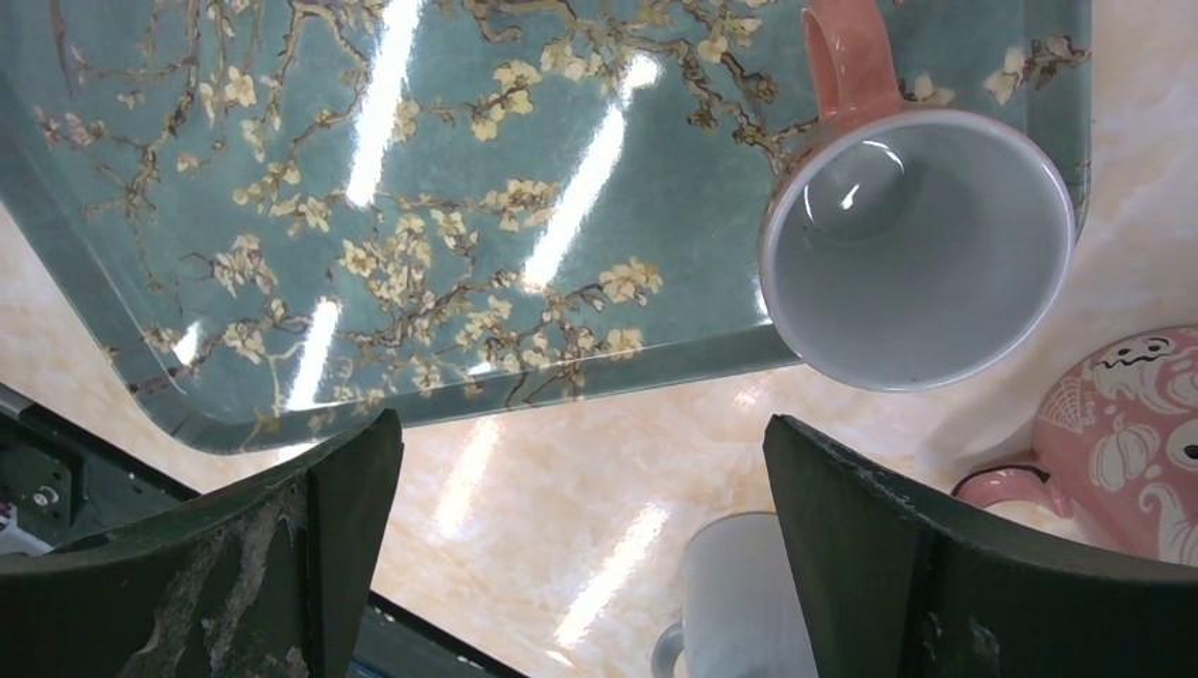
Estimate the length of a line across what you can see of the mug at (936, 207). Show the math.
Physical span ≈ 6.5 cm
Endpoints: (782, 177), (1073, 234)
Span in pixels = √((1073 − 782)² + (234 − 177)²) = 297 px
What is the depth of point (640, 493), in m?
0.31
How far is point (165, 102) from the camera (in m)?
0.27
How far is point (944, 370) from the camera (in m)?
0.15
